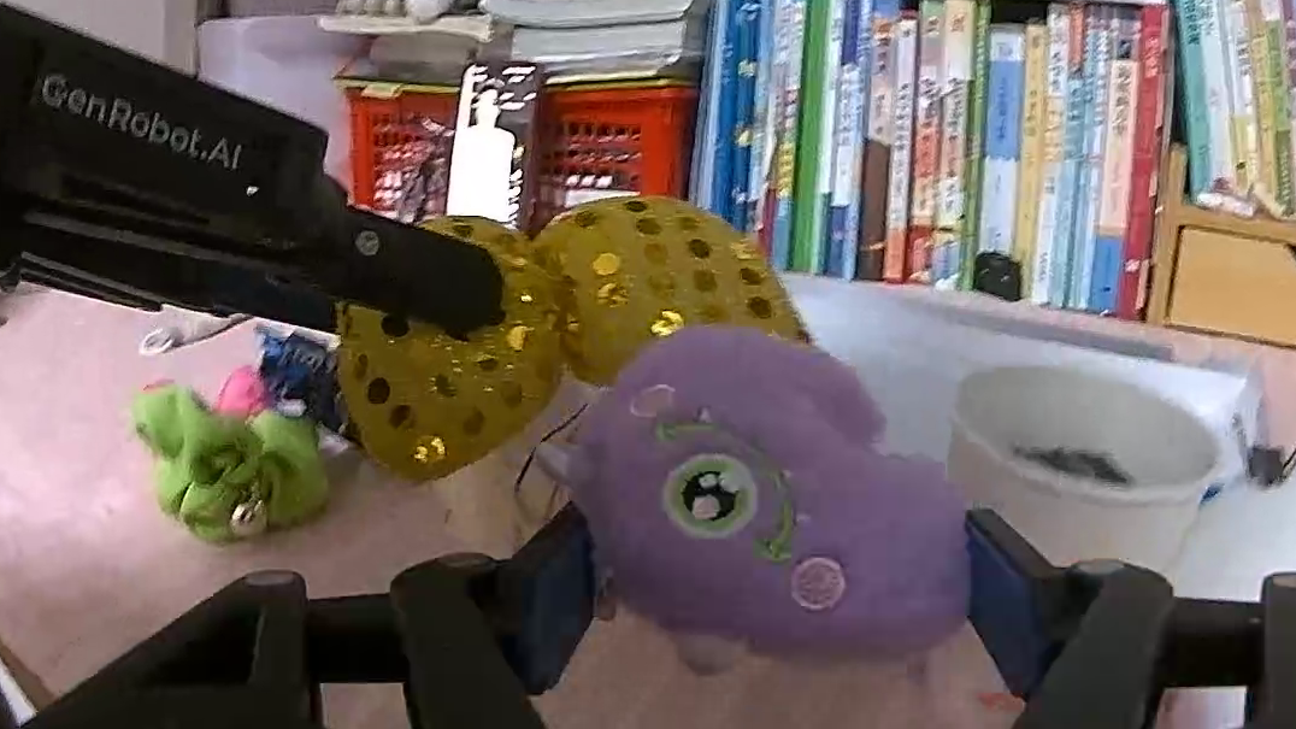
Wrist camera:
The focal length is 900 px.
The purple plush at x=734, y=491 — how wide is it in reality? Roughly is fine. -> 5 cm
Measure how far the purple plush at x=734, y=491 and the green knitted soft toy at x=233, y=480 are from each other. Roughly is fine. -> 24 cm
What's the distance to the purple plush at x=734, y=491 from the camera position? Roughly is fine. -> 12 cm
